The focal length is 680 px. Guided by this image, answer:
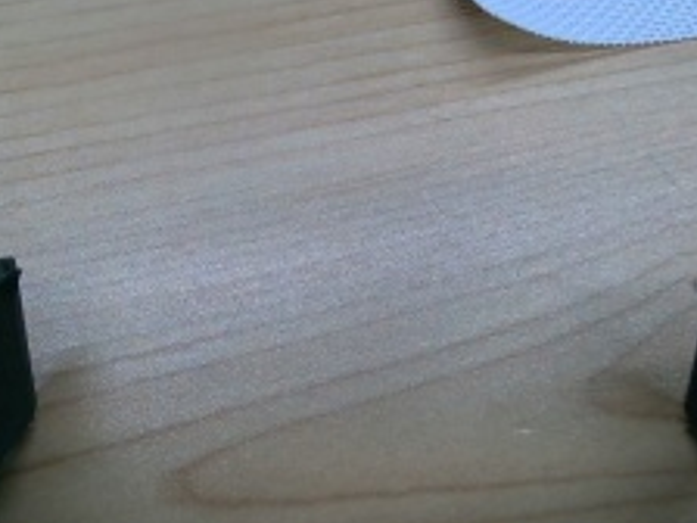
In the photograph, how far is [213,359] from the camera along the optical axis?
99mm

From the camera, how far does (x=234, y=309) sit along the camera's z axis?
102mm

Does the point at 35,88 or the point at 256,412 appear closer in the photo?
the point at 256,412

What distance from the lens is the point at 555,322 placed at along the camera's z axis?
4.15 inches

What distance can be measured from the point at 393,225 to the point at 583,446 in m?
0.043

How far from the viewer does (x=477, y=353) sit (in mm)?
102

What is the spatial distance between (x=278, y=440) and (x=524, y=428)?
0.114ft

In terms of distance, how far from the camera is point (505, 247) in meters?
0.110

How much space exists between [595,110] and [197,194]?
2.82 inches

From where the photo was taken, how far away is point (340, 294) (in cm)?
10.5

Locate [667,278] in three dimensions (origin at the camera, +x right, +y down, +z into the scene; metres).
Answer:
(0.050, 0.003, 0.110)

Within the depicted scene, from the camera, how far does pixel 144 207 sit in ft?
0.355

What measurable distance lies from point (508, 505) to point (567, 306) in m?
0.031

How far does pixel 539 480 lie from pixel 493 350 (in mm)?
19

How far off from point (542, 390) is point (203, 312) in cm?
5.1

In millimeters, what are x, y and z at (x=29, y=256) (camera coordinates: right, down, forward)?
(-50, -1, 103)

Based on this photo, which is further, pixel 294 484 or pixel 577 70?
pixel 577 70

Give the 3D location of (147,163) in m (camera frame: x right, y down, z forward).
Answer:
(-0.034, -0.017, 0.112)

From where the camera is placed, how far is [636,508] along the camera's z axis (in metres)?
0.095

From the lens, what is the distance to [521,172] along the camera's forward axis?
0.382 feet

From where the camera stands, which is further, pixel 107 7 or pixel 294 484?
pixel 107 7
